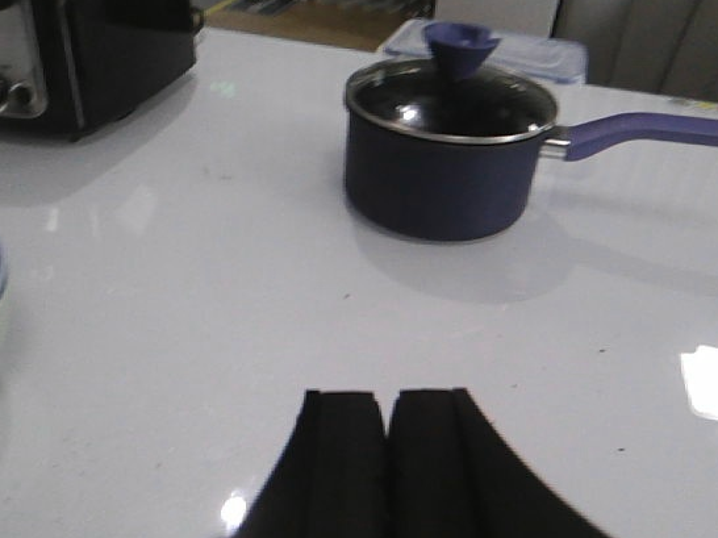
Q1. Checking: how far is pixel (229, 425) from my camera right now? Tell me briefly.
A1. 35.2 cm or so.

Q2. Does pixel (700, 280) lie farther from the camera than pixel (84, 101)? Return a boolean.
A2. false

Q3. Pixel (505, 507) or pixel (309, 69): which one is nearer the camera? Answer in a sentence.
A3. It looks like pixel (505, 507) is nearer.

